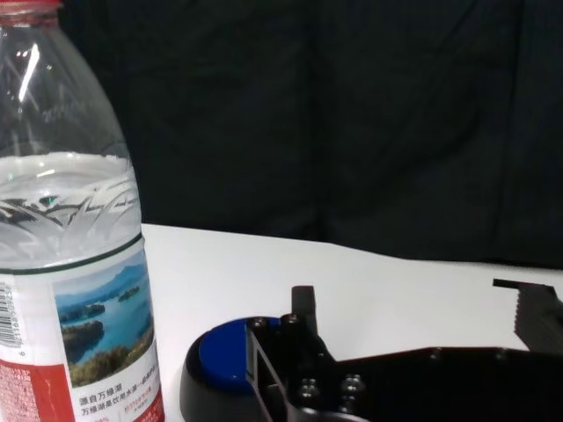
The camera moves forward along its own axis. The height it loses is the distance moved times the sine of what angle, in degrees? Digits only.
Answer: 18
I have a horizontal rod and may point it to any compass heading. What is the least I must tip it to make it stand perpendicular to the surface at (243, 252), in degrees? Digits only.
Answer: 90
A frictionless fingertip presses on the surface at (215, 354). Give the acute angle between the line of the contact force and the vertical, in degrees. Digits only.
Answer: 5
